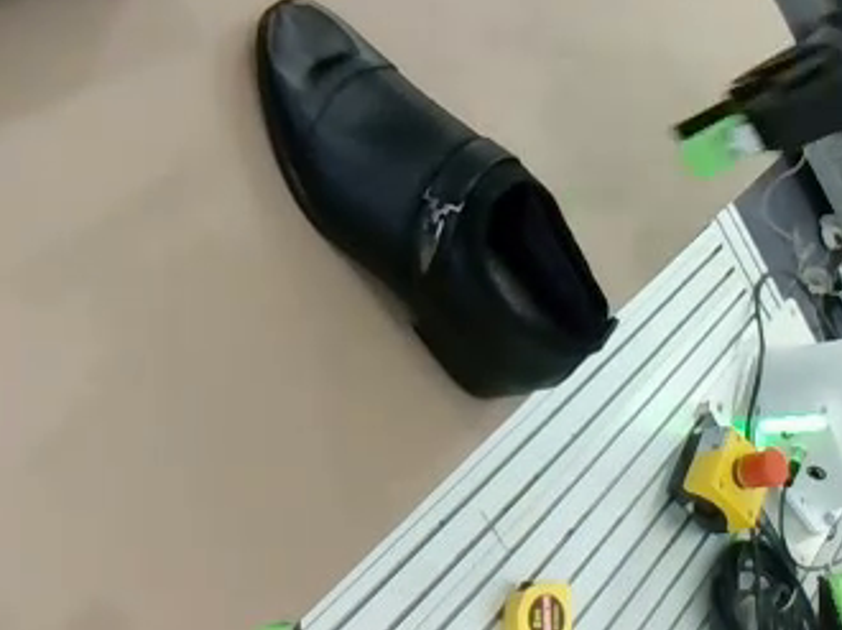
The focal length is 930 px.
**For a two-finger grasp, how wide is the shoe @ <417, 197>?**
10 cm

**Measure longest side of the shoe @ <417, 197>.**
27 cm

